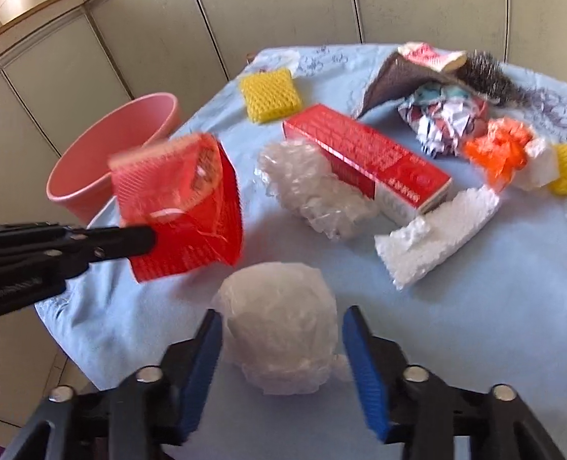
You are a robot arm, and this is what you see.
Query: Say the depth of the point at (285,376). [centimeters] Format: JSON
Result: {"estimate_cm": 11.3}
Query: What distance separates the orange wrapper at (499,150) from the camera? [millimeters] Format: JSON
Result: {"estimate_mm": 162}
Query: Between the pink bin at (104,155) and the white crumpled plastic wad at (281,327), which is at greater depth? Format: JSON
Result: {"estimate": "pink bin"}
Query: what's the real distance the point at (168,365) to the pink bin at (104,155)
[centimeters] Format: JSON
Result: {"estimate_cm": 48.3}
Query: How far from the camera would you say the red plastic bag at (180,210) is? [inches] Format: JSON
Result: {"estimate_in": 6.5}
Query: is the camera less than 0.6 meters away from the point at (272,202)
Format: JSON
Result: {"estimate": true}
